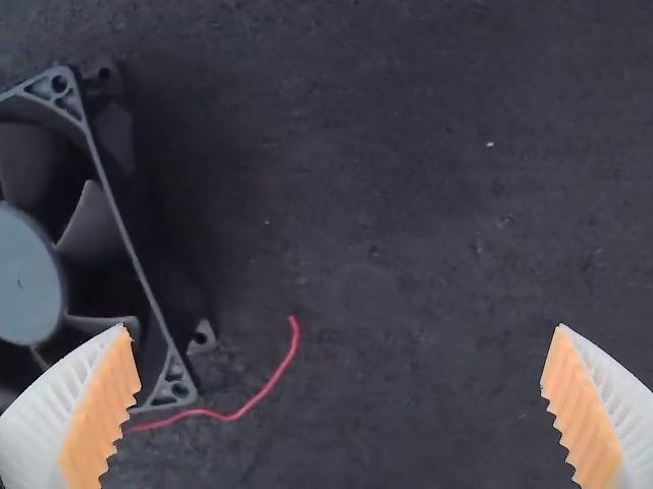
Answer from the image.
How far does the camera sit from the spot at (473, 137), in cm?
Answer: The depth is 14.6 centimetres.
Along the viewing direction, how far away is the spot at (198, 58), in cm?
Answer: Around 14.0 centimetres.
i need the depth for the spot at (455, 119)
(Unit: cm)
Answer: Around 14.5 centimetres.
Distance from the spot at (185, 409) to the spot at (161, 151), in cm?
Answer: About 8.5 centimetres apart.
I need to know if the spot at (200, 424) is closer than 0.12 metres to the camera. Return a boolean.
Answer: false
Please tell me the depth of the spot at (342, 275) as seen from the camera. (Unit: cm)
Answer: Somewhere near 16.0 centimetres.
